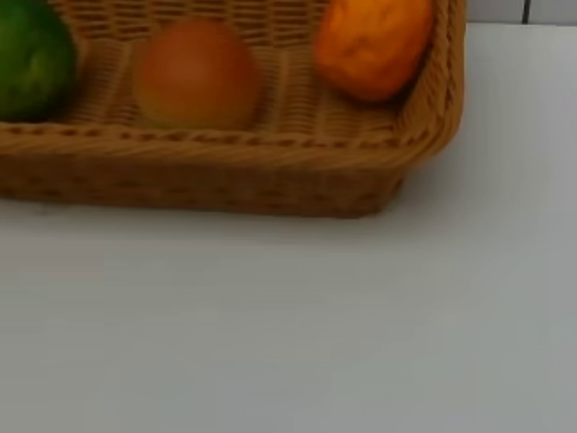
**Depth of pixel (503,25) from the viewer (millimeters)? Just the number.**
696

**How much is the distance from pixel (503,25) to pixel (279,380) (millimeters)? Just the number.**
325

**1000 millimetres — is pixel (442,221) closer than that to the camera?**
Yes.

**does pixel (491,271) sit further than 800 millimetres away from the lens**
No.

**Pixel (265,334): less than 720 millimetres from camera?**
Yes.

